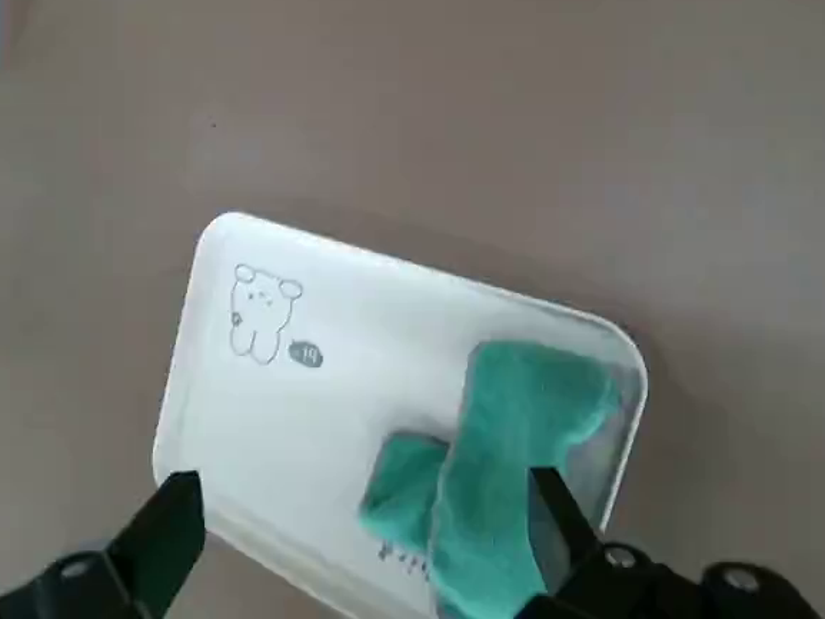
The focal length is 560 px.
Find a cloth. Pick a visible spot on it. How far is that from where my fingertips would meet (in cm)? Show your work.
Where the fingertips would meet: at (371, 471), depth ≈ 15.6 cm
Cloth: at (501, 462), depth ≈ 28.4 cm
Ahead = object depth - fingertip depth = 28.4 - 15.6 = 12.8 cm
Right of the fingertips ≈ 6.0 cm
Down from the fingertips ≈ 4.0 cm
Straight-line distance = sqrt(ahead^2 + right^2 + down^2) = sqrt(12.8^2 + 6.0^2 + 4.0^2) = 14.7 cm
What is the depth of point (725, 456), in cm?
26.7
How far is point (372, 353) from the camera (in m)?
0.349
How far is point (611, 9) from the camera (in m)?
0.295
